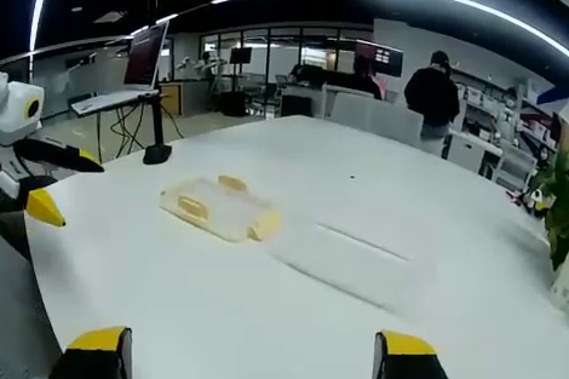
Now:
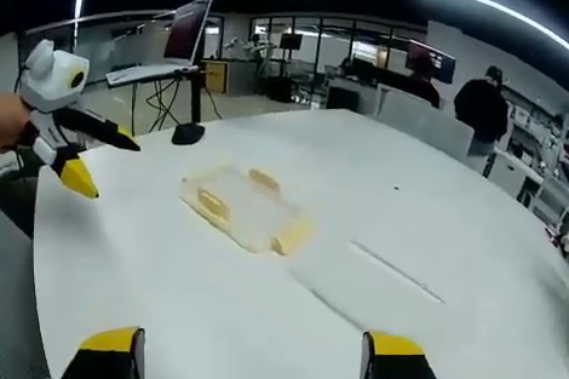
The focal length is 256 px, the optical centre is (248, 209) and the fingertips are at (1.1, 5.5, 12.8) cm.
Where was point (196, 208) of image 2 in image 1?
[177, 214]
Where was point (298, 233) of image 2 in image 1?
[270, 222]
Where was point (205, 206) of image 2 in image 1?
[185, 210]
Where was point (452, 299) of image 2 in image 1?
[418, 259]
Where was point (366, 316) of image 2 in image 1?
[341, 279]
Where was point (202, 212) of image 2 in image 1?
[183, 216]
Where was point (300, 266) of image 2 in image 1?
[277, 248]
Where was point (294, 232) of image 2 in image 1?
[267, 221]
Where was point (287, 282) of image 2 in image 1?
[268, 263]
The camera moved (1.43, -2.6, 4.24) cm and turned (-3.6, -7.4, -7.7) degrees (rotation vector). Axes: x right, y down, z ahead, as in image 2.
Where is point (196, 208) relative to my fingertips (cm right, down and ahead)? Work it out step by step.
In image 1: (177, 214)
Lens distortion: small
With the camera's turn undone = (177, 214) rotated by (3.6, 7.4, 7.7) degrees = (212, 191)
Disparity in y = 191 - 208 = -17 px
Pixels from centre = 191 - 209 = -18 px
Depth = (focal length * move down - pixels from centre * move ahead) / disparity = (256 * (-2.6) - (-18) * 4.24) / (-17) = (-665.6 - (-76.32)) / (-17) = -589.28 / (-17) = 34.7 cm
Right of the camera ≈ -7.2 cm
Down from the camera ≈ -0.1 cm
Offset = (right, down, depth) - fingertips = (-7.2, -0.1, 34.7) - (1.1, 5.5, 12.8) = (-8.3, -5.6, 21.9) cm
Between the fingers? no
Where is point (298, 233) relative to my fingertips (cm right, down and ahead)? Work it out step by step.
In image 1: (270, 222)
Lens distortion: small
With the camera's turn undone = (270, 222) rotated by (3.6, 7.4, 7.7) degrees = (303, 211)
Disparity in y = 211 - 233 = -22 px
Pixels from centre = 211 - 209 = 2 px
Depth = (focal length * move down - pixels from centre * move ahead) / disparity = (256 * (-2.6) - 2 * 4.24) / (-22) = (-665.6 - 8.48) / (-22) = -674.08 / (-22) = 30.6 cm
Right of the camera = (x - centre x) * depth / focal length = (298 - 248) * 30.6 / 256 = 6.0 cm
Down from the camera = (y - centre y) * depth / focal length = (233 - 209) * 30.6 / 256 = 2.9 cm
Offset = (right, down, depth) - fingertips = (6.0, 2.9, 30.6) - (1.1, 5.5, 12.8) = (4.9, -2.6, 17.8) cm
Between the fingers? no
